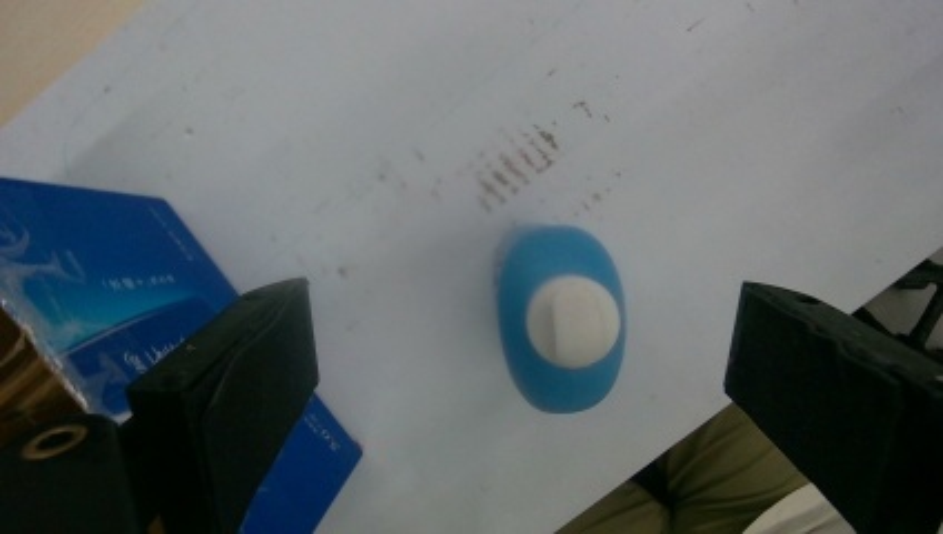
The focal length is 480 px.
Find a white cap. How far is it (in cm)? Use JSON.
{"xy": [574, 323], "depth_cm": 16.4}
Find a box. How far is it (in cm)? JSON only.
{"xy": [116, 285], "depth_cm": 25.8}
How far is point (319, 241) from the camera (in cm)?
36.1
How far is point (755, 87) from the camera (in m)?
0.345
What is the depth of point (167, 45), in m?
0.356
